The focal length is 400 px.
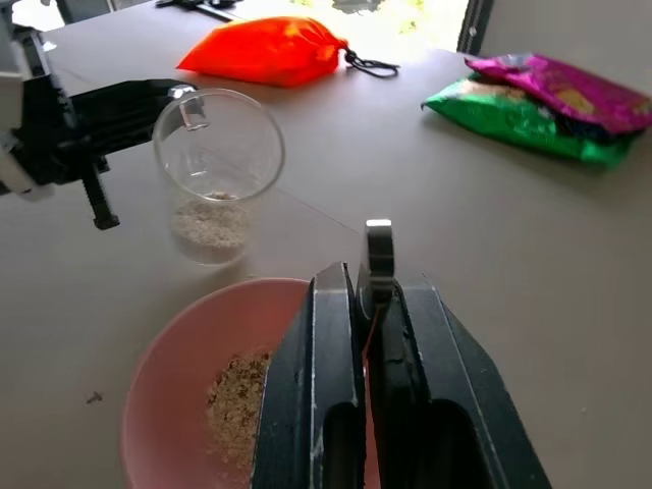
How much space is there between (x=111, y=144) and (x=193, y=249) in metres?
0.09

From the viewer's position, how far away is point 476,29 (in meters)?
0.69

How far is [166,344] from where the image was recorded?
0.682ft

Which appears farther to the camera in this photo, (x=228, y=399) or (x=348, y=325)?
(x=228, y=399)

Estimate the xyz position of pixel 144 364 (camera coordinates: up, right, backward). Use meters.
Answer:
(-0.055, -0.088, -0.196)

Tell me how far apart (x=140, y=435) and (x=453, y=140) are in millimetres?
409

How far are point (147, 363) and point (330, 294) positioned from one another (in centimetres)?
15.7

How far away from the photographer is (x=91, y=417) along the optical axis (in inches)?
9.04

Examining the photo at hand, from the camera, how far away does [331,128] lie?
1.494 ft

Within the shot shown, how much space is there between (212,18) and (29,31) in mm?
559

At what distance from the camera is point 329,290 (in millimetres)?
78

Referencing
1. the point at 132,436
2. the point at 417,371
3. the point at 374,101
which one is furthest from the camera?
the point at 374,101

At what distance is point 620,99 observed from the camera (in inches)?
17.67

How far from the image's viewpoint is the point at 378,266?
68 millimetres

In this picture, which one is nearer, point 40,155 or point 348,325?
point 348,325

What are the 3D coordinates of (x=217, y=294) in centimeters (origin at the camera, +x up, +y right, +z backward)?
(-2.4, -5.9, -22.2)

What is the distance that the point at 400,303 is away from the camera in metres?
0.08

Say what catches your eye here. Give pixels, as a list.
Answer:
- small clear glass mug (216, 173)
